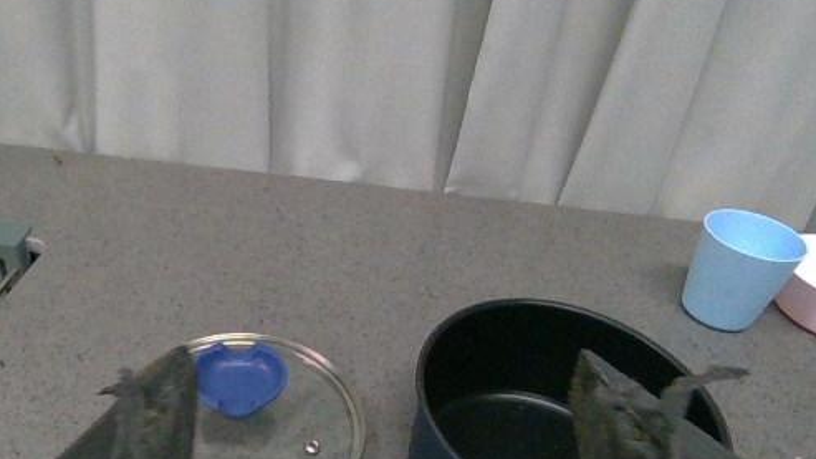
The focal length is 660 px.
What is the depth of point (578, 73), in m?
0.65
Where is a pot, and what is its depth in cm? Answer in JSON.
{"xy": [502, 390], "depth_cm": 47.1}
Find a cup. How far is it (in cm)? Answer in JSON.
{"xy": [740, 282], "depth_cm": 52.7}
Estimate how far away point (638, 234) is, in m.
0.69
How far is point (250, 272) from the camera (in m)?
0.59
